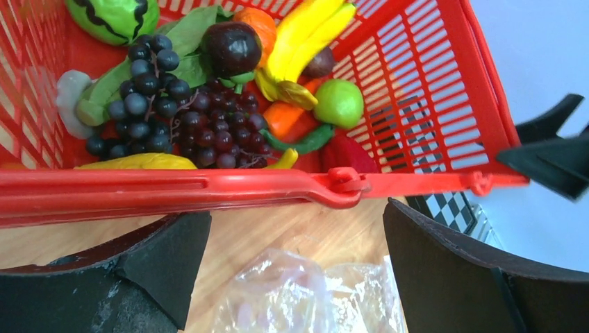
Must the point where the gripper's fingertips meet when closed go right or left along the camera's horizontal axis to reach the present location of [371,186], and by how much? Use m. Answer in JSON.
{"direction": "right", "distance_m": 0.039}

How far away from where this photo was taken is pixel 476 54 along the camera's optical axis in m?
0.324

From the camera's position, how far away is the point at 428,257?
99mm

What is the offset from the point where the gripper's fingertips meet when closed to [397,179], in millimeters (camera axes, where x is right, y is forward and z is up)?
(63, 39, 11)

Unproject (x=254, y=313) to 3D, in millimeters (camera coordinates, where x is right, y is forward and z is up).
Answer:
(-52, 345, -167)

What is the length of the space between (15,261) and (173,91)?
0.188 meters

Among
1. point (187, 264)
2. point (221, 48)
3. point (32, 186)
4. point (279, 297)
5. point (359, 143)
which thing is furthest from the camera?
point (359, 143)

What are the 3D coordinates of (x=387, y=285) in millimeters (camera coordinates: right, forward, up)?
(143, 485, -189)

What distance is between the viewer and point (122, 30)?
28.8cm

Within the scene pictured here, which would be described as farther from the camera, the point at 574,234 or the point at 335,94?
the point at 574,234

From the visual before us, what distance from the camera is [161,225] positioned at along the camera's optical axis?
10.5 cm

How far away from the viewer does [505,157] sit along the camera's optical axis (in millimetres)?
310

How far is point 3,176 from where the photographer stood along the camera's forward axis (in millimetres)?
82

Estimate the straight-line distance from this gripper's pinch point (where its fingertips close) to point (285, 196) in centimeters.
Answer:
1.7

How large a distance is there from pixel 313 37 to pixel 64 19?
27.0 cm

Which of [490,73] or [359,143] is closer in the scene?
[490,73]

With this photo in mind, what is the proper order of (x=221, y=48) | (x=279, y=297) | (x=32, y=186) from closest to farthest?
(x=32, y=186) < (x=221, y=48) < (x=279, y=297)

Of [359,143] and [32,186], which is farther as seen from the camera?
[359,143]

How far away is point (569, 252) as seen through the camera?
0.698 meters

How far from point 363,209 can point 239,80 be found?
29.8cm

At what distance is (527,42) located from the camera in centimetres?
58.7

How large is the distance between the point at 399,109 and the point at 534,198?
545mm

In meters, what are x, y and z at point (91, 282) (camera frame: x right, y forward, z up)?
(-0.044, 0.062, -0.024)

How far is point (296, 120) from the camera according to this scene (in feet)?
1.354

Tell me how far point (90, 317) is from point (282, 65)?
1.174 feet

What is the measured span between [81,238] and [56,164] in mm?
75

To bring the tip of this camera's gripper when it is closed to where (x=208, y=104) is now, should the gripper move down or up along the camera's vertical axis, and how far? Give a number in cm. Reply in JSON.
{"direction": "up", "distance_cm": 8.2}
